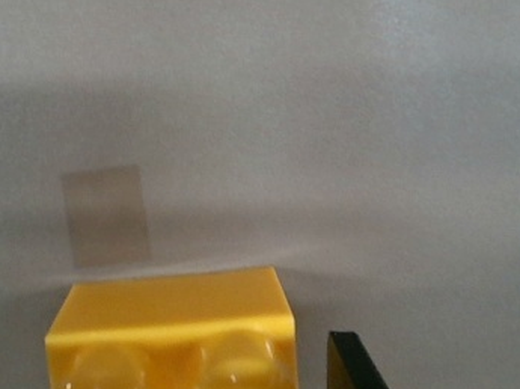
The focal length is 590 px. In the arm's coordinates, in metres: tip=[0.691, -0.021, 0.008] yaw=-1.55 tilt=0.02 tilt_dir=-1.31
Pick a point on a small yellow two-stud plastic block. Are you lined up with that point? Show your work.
Small yellow two-stud plastic block: at (177, 380)
Going straight down, the gripper lands at: (157, 345)
Offset right in the image ≈ 0.006 m
Offset up in the image ≈ 0.002 m
Image right, in the arm's axes = (cos(yaw), sin(yaw)) = (cos(-1.55), sin(-1.55)) = (0.021, -1.000)
Image up, in the arm's axes = (-sin(yaw), cos(yaw)) = (1.000, 0.021)
Move = offset right × image right + offset up × image up = 0.006 × (0.021, -1.000) + 0.002 × (1.000, 0.021) = (0.002, -0.006) m
Goal = tip + move = (0.691, -0.021) + (0.002, -0.006) = (0.693, -0.027) m
Distance to move = √(0.002² + (-0.006)²) = 0.006 m
Lined up (within 0.02 m)? 0.006 < 0.02, so yes
